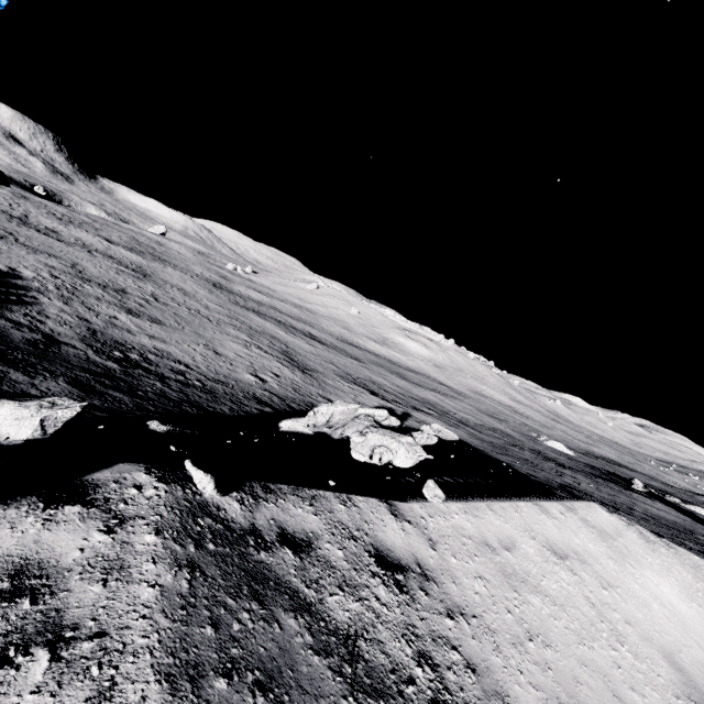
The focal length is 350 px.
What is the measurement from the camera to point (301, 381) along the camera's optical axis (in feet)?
103

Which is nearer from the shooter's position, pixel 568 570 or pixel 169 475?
pixel 169 475

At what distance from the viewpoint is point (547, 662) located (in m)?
4.38

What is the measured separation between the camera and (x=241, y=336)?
3806 cm

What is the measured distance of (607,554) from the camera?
7.25 meters

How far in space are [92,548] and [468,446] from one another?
32.7 metres

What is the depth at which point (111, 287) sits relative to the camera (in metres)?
33.5

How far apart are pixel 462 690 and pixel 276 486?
2.82 m

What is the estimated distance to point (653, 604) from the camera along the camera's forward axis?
6629 millimetres

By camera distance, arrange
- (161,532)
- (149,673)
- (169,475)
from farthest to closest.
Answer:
(169,475) → (161,532) → (149,673)

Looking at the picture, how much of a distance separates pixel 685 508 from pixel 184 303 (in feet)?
217

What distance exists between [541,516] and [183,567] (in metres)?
7.07

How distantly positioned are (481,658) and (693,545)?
3264cm

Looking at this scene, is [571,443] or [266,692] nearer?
[266,692]

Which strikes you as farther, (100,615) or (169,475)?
(169,475)

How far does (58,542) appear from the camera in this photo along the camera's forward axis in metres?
2.82

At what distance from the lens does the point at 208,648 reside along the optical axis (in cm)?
246

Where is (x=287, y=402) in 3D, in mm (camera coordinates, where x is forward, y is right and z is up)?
(23531, -4302, -3346)

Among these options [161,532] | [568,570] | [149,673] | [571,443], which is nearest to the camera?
[149,673]

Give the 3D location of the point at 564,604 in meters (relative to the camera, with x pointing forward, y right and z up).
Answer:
(5.52, 3.34, -3.96)

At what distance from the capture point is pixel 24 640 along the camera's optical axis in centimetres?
219

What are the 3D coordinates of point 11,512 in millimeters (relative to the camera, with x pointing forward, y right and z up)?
(3027, -2928, -1376)

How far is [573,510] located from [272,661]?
793 centimetres
